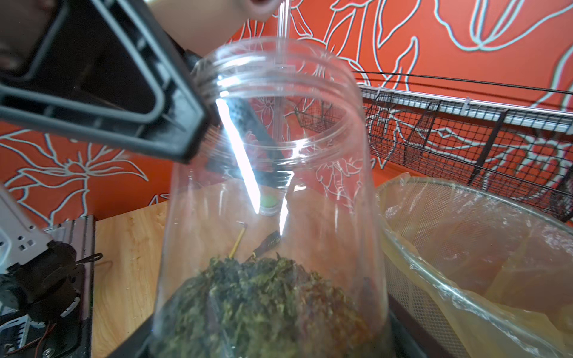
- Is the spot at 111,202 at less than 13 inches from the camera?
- no
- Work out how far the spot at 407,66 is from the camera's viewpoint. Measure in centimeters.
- about 51.0 centimeters
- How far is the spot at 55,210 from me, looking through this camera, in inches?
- about 23.3 inches
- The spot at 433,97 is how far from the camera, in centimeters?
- about 45.9 centimeters
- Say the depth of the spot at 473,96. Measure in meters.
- about 0.427 meters
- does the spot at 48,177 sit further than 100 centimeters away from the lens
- no
